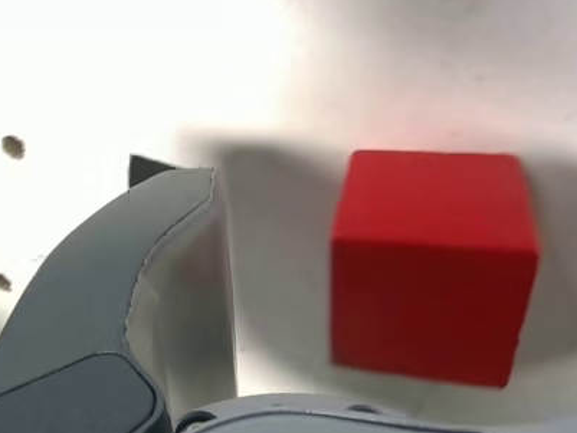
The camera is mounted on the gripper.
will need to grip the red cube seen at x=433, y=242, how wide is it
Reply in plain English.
The span of the red cube seen at x=433, y=242 from edge to edge is 37mm.
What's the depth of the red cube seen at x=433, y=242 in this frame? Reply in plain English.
Relative to the camera, the red cube seen at x=433, y=242 sits at a depth of 106mm.
